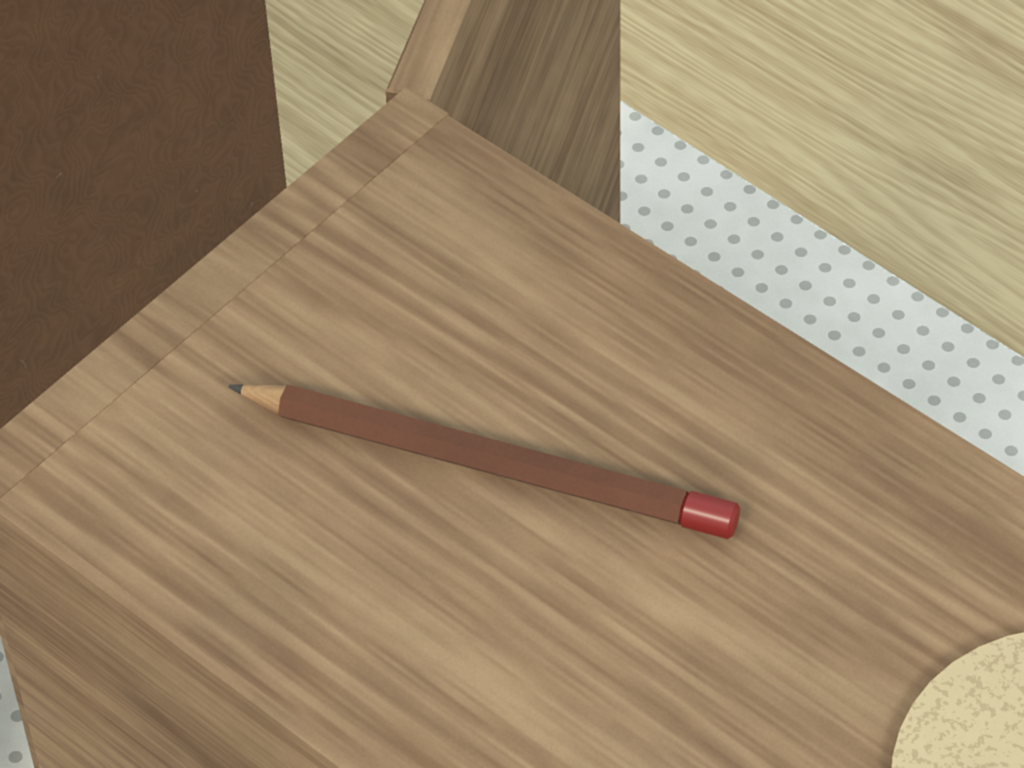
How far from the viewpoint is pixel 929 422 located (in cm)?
93.7

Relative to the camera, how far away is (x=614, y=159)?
1.343 metres

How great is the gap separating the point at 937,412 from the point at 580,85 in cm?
20.5

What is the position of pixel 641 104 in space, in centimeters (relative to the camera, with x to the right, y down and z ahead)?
(8.9, -19.3, 232.6)

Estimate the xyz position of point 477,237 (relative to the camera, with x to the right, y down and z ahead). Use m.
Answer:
(-0.010, -0.043, 0.983)

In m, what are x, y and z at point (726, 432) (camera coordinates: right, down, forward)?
(0.060, 0.013, 0.936)

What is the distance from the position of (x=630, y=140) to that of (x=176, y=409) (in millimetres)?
509

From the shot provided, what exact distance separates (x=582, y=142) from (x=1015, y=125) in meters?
1.087

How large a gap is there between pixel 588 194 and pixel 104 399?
0.391m

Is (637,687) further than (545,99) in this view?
No

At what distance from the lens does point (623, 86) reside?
2.337 meters

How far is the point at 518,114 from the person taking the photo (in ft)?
3.764

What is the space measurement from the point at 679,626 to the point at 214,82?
78.6 cm

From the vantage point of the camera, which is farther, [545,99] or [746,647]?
[545,99]

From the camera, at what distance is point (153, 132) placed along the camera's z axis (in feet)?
5.292

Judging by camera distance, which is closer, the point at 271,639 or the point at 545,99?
the point at 271,639

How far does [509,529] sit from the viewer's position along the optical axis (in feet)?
3.010

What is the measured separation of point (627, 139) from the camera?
4.666 feet

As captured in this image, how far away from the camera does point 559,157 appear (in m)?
1.233

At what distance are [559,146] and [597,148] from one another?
2.97 inches

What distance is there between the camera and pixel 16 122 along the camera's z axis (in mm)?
1525
